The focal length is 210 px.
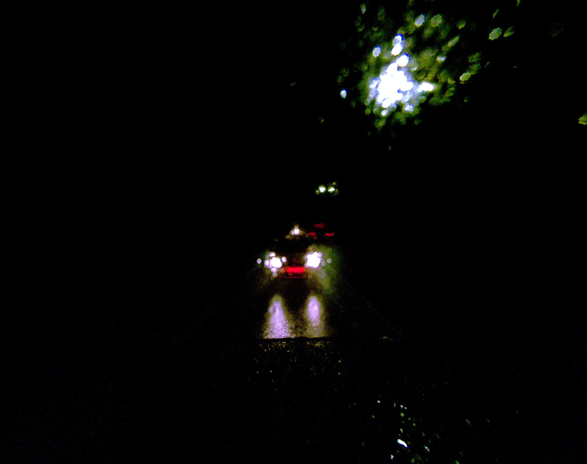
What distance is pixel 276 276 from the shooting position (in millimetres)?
6143

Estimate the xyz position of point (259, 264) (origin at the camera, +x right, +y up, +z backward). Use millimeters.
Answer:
(-1925, -1654, -11305)

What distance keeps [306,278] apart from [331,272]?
9.22 feet

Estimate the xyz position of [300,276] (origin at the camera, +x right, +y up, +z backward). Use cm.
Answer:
(18, -123, -608)

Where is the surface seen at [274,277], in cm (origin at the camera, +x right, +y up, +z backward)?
(-59, -129, -613)

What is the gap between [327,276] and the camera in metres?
7.68

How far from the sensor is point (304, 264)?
20.3 ft

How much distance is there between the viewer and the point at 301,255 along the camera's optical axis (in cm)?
677

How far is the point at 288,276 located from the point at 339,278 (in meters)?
2.29

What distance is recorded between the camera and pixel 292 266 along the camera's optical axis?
20.3 ft

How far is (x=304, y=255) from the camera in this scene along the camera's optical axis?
6.57 meters

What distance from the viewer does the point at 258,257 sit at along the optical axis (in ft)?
47.7

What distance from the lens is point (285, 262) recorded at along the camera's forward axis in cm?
620

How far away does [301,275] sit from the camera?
6.07 meters
